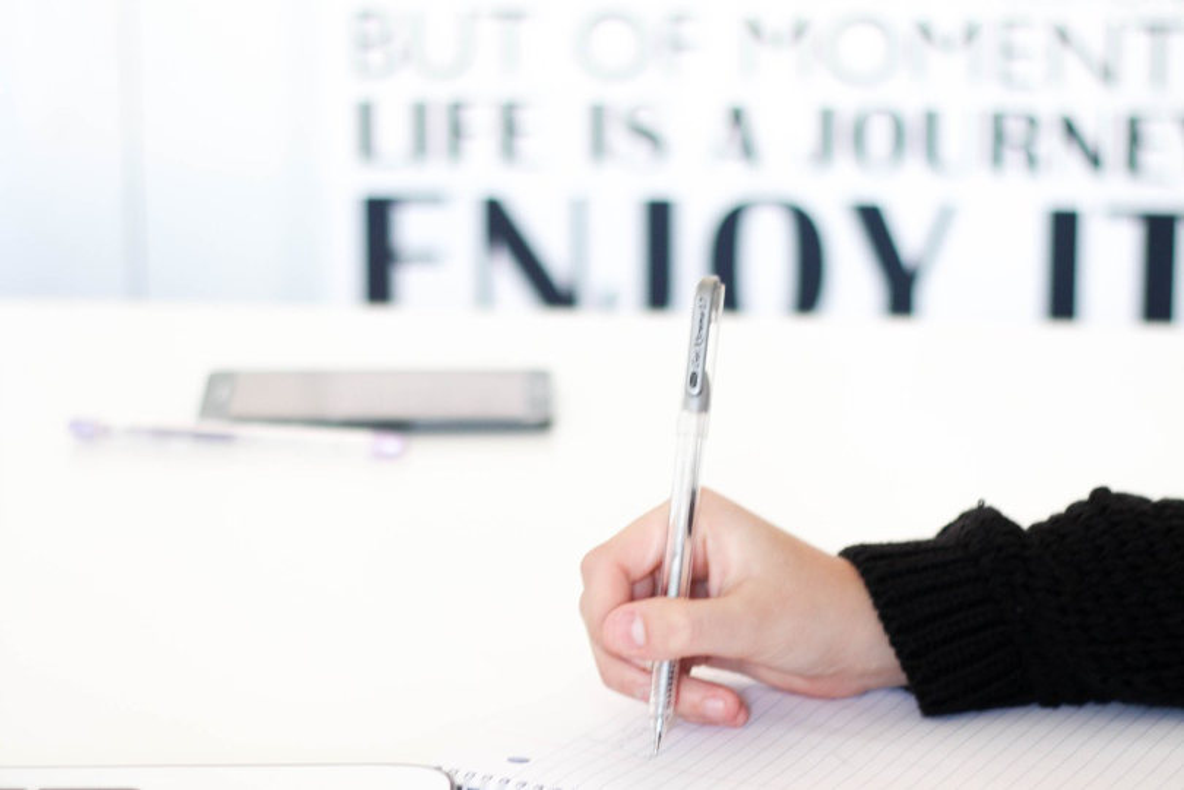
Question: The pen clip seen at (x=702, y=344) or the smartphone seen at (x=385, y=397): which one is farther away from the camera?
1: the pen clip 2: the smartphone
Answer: 2

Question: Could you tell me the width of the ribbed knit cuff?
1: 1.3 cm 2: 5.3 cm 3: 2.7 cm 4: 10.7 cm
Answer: 2

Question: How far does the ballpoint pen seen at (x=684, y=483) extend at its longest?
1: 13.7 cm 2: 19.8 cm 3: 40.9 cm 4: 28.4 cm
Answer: 1

